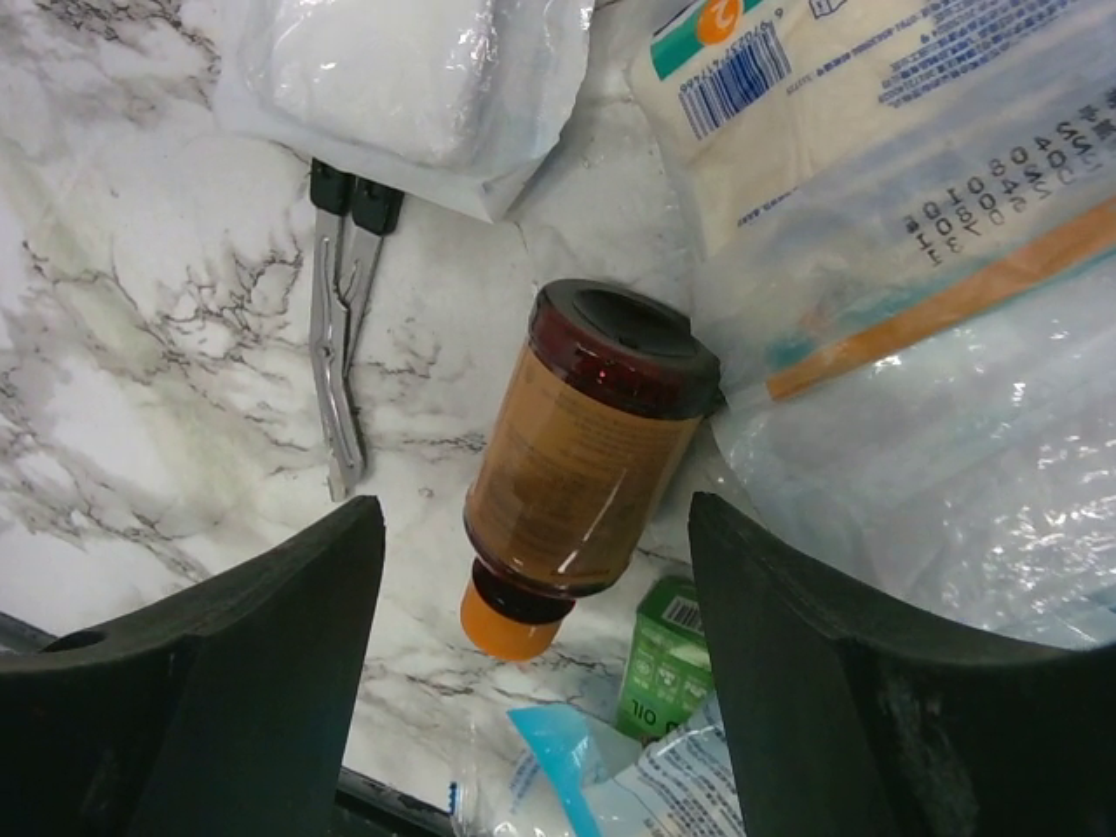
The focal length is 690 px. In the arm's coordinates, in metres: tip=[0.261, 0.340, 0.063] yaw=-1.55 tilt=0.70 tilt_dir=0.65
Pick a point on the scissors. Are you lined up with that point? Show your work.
Scissors: pixel (346, 262)
Where the gripper would land if lowered vertically: (539, 508)
Offset right in the image: about -0.085 m
Offset up in the image: about 0.048 m
Image right, in the arm's axes = (cos(yaw), sin(yaw)) = (cos(-1.55), sin(-1.55)) = (0.021, -1.000)
Image up, in the arm's axes = (-sin(yaw), cos(yaw)) = (1.000, 0.021)
Move = offset right * image right + offset up * image up = -0.085 * (0.021, -1.000) + 0.048 * (1.000, 0.021) = (0.046, 0.086) m
Goal = tip + move = (0.261, 0.340) + (0.046, 0.086) = (0.307, 0.426) m
Distance to move = sqrt(0.046^2 + 0.086^2) = 0.098 m
Lined up (within 0.02 m)? 0.098 >= 0.02, so no
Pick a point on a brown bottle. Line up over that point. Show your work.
Brown bottle: pixel (611, 396)
Where the gripper would land if lowered vertically: (539, 508)
Offset right in the image: about 0.017 m
Offset up in the image: about 0.028 m
Image right, in the arm's axes = (cos(yaw), sin(yaw)) = (cos(-1.55), sin(-1.55)) = (0.021, -1.000)
Image up, in the arm's axes = (-sin(yaw), cos(yaw)) = (1.000, 0.021)
Move = offset right * image right + offset up * image up = 0.017 * (0.021, -1.000) + 0.028 * (1.000, 0.021) = (0.028, -0.016) m
Goal = tip + move = (0.261, 0.340) + (0.028, -0.016) = (0.289, 0.324) m
Distance to move = sqrt(0.028^2 + (-0.016)^2) = 0.032 m
Lined up to begin with (within 0.02 m)? 0.032 >= 0.02, so no
